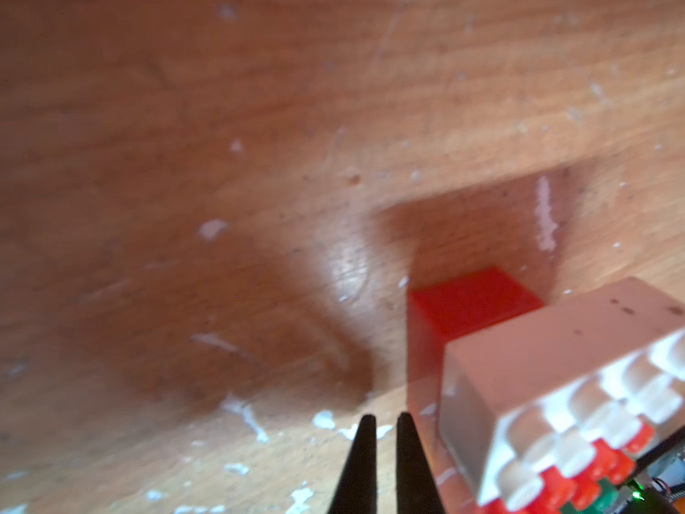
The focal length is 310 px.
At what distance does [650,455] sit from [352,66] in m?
0.459

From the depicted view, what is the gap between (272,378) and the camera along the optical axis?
0.279ft

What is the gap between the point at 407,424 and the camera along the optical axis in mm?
86

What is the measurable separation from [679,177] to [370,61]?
126 millimetres

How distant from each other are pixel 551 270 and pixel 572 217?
1.9 centimetres

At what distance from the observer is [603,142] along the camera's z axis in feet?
0.264

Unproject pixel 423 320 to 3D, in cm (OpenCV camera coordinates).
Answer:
(2.1, 1.5, 7.8)

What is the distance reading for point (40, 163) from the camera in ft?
0.175

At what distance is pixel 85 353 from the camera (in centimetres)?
6.9

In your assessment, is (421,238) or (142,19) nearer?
(142,19)

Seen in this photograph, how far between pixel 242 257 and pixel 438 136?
0.049 metres

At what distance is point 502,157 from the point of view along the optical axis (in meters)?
0.074

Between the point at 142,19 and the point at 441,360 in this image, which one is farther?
the point at 441,360

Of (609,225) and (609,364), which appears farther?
(609,225)

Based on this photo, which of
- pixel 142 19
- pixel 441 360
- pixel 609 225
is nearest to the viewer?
pixel 142 19

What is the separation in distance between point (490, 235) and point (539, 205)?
18 millimetres

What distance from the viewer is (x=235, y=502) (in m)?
0.103

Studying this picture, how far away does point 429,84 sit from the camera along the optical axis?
0.062 metres

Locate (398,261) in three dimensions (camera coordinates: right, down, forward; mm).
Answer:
(15, 1, 79)

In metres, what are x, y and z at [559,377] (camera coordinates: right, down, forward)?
(0.044, 0.023, 0.056)

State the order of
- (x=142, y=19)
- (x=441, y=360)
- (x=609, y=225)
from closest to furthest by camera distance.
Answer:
(x=142, y=19) < (x=441, y=360) < (x=609, y=225)

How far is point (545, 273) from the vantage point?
9.9 cm

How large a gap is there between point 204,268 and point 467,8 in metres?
0.071
